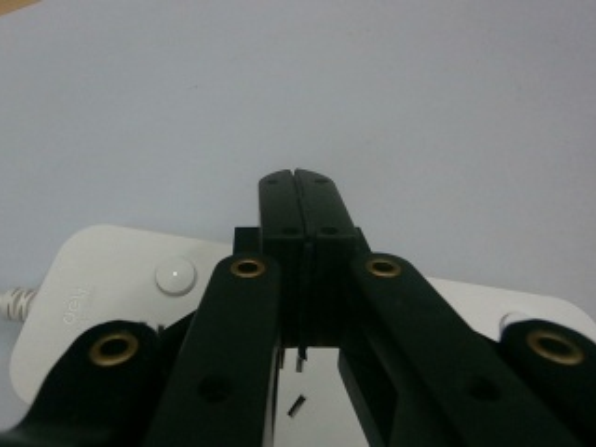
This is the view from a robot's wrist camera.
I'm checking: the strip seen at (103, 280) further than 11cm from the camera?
Yes.
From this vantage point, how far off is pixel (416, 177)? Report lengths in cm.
About 22.3cm.
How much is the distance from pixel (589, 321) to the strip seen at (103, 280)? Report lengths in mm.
About 179mm.
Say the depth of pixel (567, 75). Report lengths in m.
About 0.285m.
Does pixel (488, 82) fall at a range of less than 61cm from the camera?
Yes.
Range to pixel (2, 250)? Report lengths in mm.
About 173mm.
